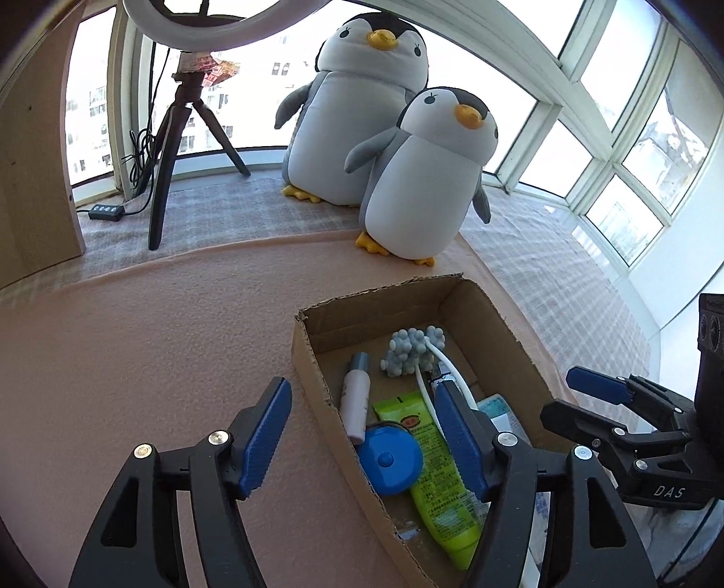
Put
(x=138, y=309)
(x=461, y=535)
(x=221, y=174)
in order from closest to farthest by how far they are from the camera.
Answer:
1. (x=461, y=535)
2. (x=138, y=309)
3. (x=221, y=174)

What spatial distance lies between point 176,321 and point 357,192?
270mm

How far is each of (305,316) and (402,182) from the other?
17.0 centimetres

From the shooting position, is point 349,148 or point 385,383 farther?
point 349,148

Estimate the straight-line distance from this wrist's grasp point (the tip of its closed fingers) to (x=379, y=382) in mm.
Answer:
98

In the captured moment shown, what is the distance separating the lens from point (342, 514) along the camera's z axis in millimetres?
158

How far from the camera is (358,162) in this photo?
27.0cm

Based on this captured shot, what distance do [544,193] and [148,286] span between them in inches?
48.12

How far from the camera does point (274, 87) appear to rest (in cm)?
30.9

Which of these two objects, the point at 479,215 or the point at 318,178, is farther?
the point at 318,178

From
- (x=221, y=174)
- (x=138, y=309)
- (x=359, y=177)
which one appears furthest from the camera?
(x=221, y=174)

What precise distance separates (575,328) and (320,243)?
449 millimetres

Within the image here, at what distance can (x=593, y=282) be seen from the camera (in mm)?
565

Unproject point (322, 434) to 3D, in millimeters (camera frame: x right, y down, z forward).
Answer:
(-31, 94, 192)

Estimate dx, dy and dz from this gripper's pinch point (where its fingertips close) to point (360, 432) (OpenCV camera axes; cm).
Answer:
(-0.2, 4.7, 4.1)

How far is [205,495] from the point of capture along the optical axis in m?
0.05

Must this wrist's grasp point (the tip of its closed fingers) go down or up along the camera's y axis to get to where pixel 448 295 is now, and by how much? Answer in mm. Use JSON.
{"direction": "up", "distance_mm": 48}

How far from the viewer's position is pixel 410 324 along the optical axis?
10.52 inches

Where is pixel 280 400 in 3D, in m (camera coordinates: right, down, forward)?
(-0.031, 0.035, 0.097)

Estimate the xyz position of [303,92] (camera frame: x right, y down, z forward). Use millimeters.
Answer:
(-79, -285, 278)

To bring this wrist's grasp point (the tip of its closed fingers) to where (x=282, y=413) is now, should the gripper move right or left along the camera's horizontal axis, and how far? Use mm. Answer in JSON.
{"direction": "left", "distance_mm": 31}

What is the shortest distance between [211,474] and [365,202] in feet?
1.00

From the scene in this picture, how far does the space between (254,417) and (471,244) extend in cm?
42.9

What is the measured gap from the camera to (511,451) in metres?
0.07

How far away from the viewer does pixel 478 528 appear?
14.2 centimetres

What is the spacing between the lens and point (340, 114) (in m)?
0.27

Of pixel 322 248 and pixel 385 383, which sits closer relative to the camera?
pixel 385 383
